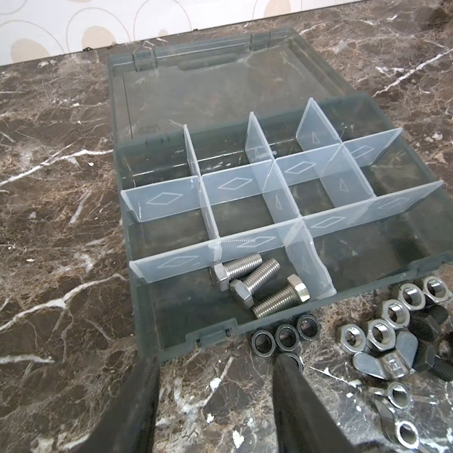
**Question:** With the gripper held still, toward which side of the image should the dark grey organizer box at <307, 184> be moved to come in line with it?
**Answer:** left

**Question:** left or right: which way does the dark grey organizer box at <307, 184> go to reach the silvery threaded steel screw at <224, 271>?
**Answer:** left

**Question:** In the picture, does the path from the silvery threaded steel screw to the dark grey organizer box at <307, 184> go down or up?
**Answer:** up

